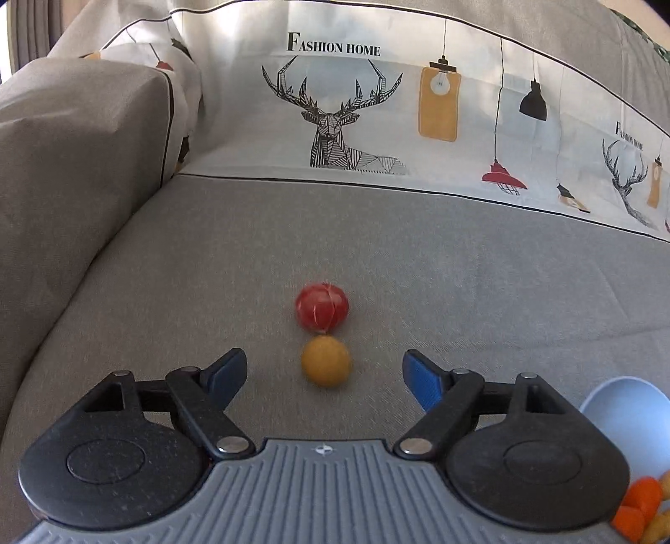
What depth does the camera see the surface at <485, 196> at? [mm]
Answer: The surface at <485, 196> sits about 352 mm away.
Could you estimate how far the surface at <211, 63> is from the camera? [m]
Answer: Depth: 0.331 m.
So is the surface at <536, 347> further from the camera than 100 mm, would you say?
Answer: yes
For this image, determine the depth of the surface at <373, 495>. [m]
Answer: Roughly 0.047 m from the viewpoint.
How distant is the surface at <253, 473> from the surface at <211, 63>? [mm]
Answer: 459 mm or so.
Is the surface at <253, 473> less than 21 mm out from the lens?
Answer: no
